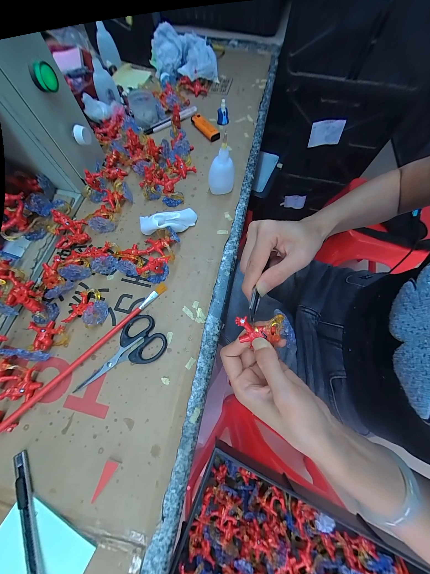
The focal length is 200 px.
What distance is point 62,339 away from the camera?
274 mm

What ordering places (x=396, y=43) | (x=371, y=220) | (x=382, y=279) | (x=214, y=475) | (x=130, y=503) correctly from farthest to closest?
(x=396, y=43) → (x=214, y=475) → (x=382, y=279) → (x=371, y=220) → (x=130, y=503)

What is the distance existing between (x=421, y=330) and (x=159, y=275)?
0.328 m

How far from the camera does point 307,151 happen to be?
29.79 inches

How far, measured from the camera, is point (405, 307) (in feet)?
0.748

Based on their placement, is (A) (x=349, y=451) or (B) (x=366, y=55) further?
(B) (x=366, y=55)

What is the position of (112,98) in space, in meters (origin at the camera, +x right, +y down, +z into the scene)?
(-0.236, -0.431, 0.457)

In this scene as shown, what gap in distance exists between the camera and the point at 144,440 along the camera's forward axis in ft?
0.784

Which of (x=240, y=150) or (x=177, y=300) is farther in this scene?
(x=240, y=150)

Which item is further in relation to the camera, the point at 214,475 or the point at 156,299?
the point at 214,475

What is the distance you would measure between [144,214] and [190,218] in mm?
90

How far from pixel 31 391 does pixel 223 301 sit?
27.7 cm

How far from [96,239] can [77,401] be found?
24.7 cm

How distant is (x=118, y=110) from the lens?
1.443 ft

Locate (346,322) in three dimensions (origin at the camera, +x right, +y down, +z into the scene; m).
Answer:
(0.210, 0.057, 0.317)

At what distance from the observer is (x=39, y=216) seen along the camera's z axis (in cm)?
32.3

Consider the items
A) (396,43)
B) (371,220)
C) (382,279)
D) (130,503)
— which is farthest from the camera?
(396,43)

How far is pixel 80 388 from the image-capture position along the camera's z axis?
25.9 centimetres

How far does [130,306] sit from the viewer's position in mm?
300

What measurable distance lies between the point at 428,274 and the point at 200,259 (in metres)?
0.276

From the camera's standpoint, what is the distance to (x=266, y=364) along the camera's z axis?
0.587 feet

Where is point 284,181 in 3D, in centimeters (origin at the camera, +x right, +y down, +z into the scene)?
(32.0, -48.2, 91.5)

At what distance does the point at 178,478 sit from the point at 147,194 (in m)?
0.421
